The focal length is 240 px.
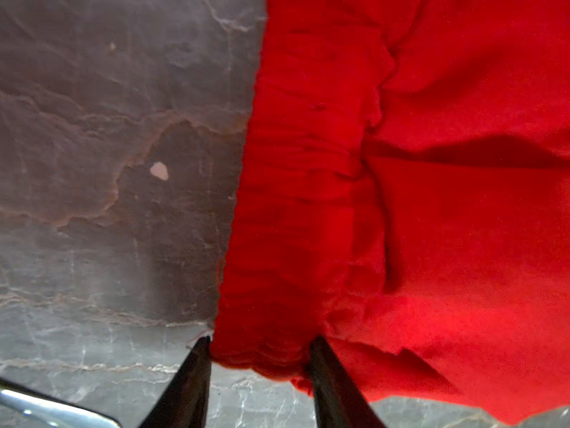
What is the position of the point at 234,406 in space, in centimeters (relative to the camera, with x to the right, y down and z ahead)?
(-2.7, 9.5, 12.5)

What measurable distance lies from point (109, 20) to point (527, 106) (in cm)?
14.4

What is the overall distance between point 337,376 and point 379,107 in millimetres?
83

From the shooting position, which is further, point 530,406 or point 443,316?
point 530,406

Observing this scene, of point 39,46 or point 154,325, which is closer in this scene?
point 39,46

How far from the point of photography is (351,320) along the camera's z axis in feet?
0.36

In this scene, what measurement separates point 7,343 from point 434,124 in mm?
181

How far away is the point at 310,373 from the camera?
0.326ft

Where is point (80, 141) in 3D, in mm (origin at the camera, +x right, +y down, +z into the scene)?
(-70, -23, 75)

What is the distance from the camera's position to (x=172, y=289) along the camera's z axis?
0.10 m

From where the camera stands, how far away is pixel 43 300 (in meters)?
0.09

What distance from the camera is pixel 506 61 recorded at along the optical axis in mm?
89

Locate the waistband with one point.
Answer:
(291, 222)

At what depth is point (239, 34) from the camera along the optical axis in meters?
0.08

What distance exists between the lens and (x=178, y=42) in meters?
0.07

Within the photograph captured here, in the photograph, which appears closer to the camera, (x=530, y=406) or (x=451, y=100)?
(x=451, y=100)

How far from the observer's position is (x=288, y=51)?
0.08 meters

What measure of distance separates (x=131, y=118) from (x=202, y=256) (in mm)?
54
